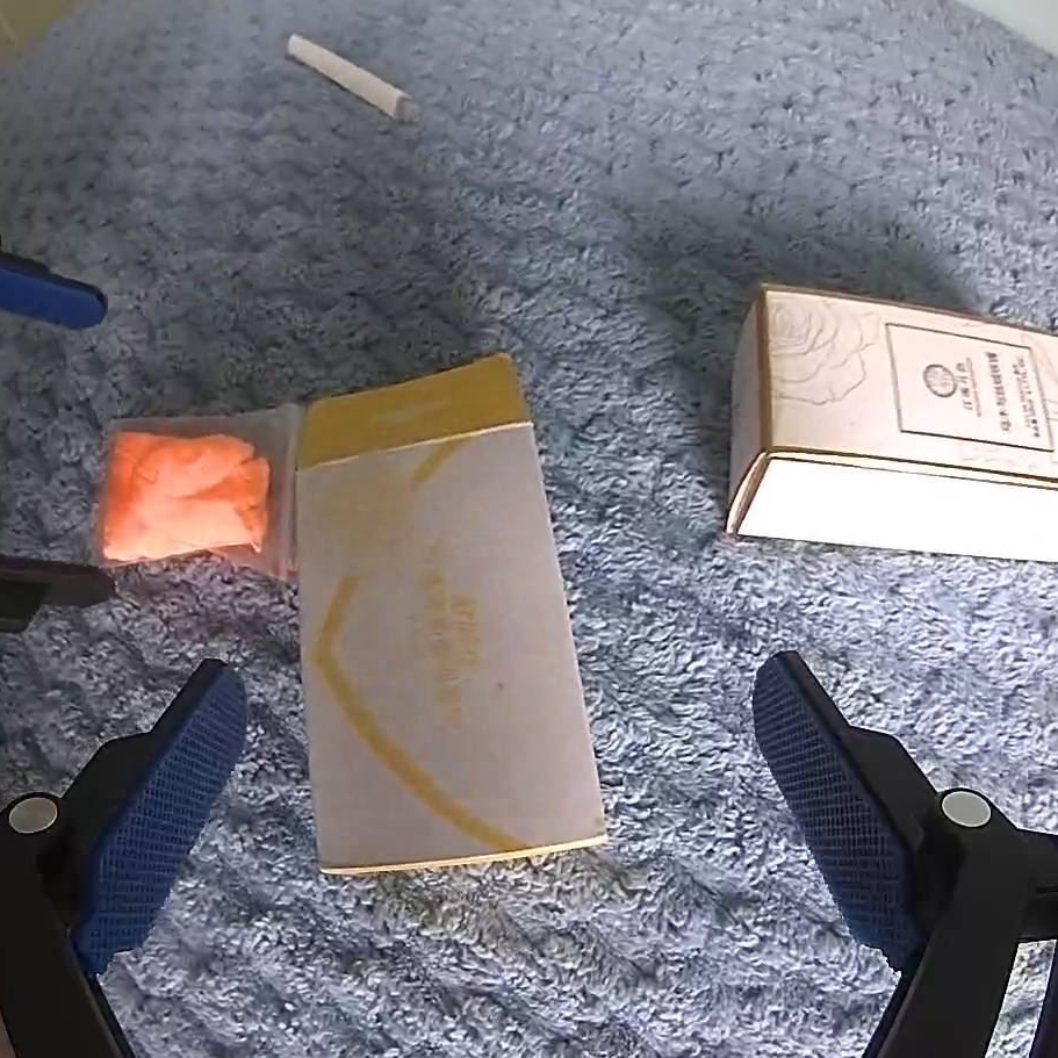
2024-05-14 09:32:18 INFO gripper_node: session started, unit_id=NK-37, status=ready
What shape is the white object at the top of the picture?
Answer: It is a thin, straight stick shape.
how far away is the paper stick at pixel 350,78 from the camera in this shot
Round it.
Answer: 29 cm.
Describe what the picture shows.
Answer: Gripper jaws reach over a fuzzy blue-grey blanket holding two boxes, a small clear packet with something orange inside, and a white stick.
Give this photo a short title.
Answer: Items on a fuzzy blanket
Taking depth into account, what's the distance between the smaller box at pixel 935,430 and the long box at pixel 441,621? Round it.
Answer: 11 cm.
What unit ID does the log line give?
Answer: NK-37
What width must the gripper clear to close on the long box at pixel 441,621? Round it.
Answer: 6 cm.
